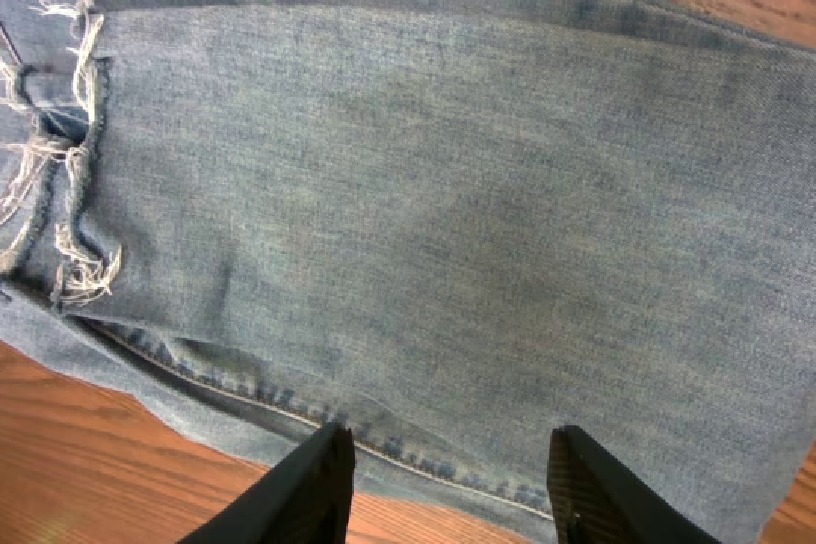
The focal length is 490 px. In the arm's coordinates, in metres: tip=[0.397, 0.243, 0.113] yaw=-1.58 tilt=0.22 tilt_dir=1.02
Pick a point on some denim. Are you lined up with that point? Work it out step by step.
Denim: pixel (461, 225)
Spot straight below the gripper: (504, 268)
Offset right in the image ~ -0.018 m
Offset up in the image ~ 0.017 m
Image right, in the arm's axes = (cos(yaw), sin(yaw)) = (cos(-1.58), sin(-1.58)) = (-0.009, -1.000)
Image up, in the arm's axes = (-sin(yaw), cos(yaw)) = (1.000, -0.009)
Move = offset right * image right + offset up * image up = -0.018 * (-0.009, -1.000) + 0.017 * (1.000, -0.009) = (0.017, 0.018) m
New position = tip + move = (0.397, 0.243) + (0.017, 0.018) = (0.414, 0.261) m
Length of the move = sqrt(0.017**2 + 0.018**2) = 0.025 m
Lined up (within 0.02 m)? 0.025 >= 0.02, so no
